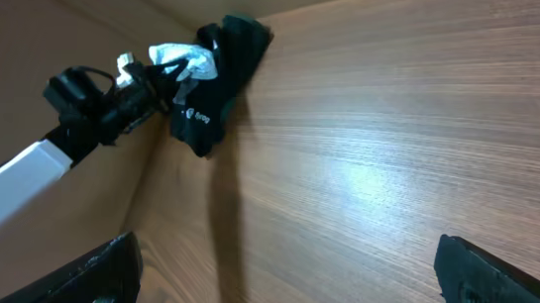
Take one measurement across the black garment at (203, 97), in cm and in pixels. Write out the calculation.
Actual size ≈ 29.1 cm
Opposite edges: (182, 141), (243, 17)
Apparent size = √((243 - 182)² + (141 - 17)²) = 138 px
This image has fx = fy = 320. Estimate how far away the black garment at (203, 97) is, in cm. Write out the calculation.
Depth = focal length × actual size / apparent size = 320 × 29.1 / 138 = 67.5 cm
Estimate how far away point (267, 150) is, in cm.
55.7
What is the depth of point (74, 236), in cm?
78.9
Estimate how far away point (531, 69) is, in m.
0.324
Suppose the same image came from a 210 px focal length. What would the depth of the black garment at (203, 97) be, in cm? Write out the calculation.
Depth = focal length × actual size / apparent size = 210 × 29.1 / 138 = 44.3 cm
